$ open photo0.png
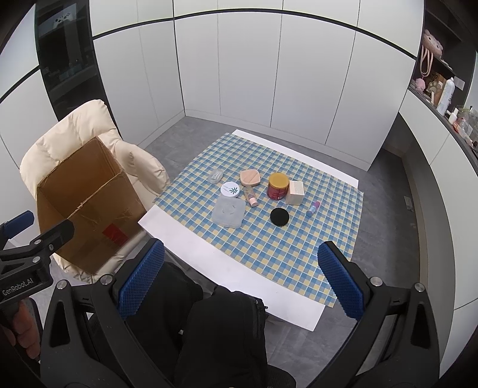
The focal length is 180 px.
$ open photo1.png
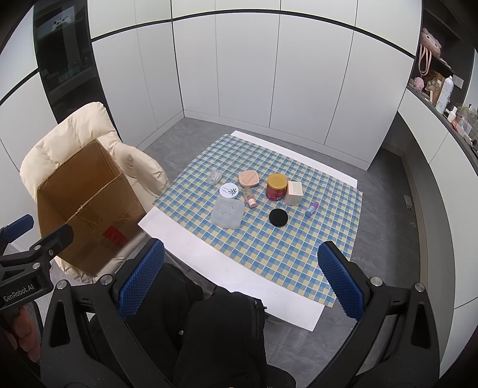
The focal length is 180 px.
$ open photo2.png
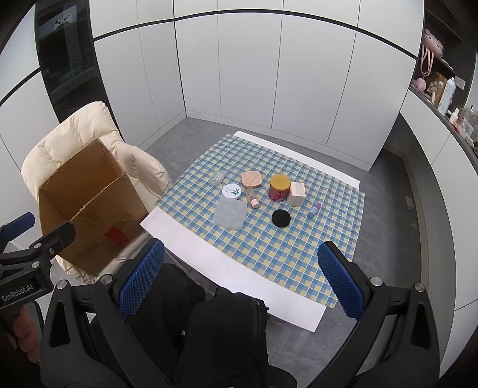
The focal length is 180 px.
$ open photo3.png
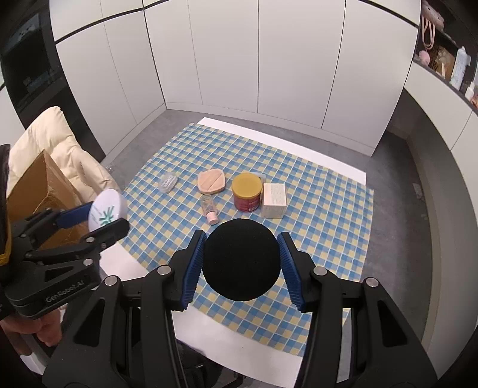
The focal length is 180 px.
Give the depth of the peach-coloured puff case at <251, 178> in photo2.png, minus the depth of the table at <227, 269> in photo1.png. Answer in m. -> 0.163 m
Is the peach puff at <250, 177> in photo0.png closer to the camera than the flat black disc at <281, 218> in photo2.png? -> no
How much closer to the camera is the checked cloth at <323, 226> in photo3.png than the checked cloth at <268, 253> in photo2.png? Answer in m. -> 0.086 m
